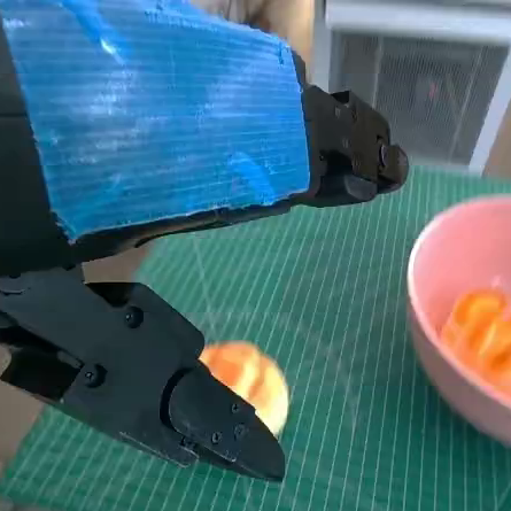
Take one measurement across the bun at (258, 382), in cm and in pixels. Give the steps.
Actual size ≈ 6.5 cm
Edge pixels: (219, 343), (287, 411)
Size in pixels = √((287 - 219)² + (411 - 343)²) = 96 px
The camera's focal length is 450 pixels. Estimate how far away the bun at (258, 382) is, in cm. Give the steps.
Distance = focal length · actual size / size in pixels = 450 · 6.5 / 96 = 30.5 cm
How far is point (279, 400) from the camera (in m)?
0.30
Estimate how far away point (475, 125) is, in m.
1.45
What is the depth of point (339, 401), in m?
0.33
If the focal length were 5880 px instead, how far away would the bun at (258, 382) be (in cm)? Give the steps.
Distance = focal length · actual size / size in pixels = 5880 · 6.5 / 96 = 398.1 cm
